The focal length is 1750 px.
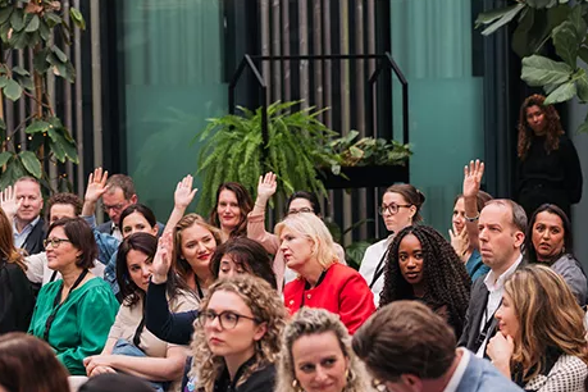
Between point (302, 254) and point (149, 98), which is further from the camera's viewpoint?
point (149, 98)

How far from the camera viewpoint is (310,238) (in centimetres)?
707

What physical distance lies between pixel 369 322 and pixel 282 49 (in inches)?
335

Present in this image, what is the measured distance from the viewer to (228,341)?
17.3ft

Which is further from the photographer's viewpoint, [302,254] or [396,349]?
[302,254]

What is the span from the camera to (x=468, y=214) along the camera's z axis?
893 cm

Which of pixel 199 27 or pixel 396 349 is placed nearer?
pixel 396 349

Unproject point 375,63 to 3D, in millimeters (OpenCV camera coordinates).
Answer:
(600, -974, 12936)

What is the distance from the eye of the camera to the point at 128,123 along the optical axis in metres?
12.3

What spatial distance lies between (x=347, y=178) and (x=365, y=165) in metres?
0.19

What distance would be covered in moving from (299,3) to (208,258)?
18.8 feet

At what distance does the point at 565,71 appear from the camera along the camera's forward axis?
397 inches

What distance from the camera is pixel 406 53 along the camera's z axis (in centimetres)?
1315

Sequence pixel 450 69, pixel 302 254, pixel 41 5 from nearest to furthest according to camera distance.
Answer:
pixel 302 254, pixel 41 5, pixel 450 69

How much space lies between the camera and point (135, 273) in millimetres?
7357

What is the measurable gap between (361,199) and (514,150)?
55.2 inches

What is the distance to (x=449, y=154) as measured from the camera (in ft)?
43.7

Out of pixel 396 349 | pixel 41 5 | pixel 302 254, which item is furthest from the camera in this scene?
pixel 41 5

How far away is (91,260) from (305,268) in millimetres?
1026

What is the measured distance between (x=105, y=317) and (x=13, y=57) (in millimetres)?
4362

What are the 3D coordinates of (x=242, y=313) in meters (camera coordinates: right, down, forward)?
(-0.15, 0.35, 5.26)

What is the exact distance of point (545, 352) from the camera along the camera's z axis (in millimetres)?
5649

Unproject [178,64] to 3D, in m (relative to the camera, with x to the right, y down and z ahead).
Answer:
(-0.82, -0.94, 12.52)
